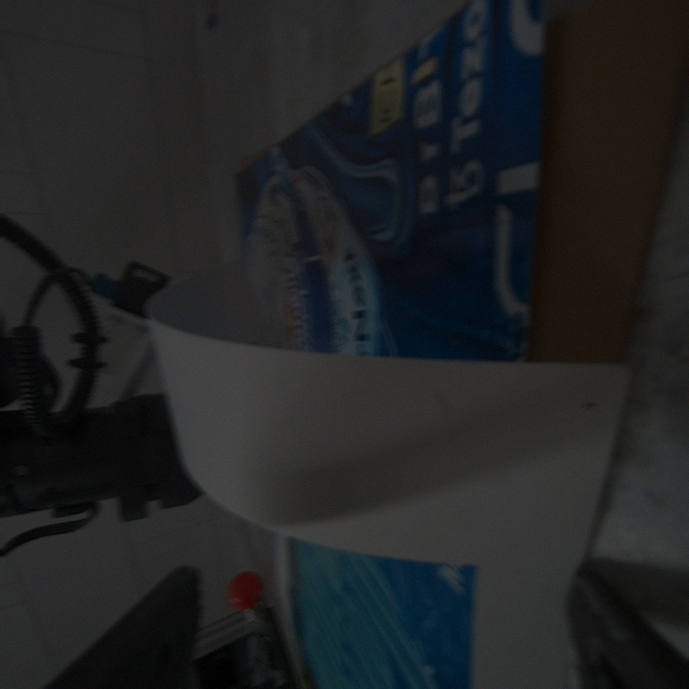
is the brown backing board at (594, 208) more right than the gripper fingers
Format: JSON {"estimate": true}
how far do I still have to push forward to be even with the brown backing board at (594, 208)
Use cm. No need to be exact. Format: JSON {"estimate_cm": 2}
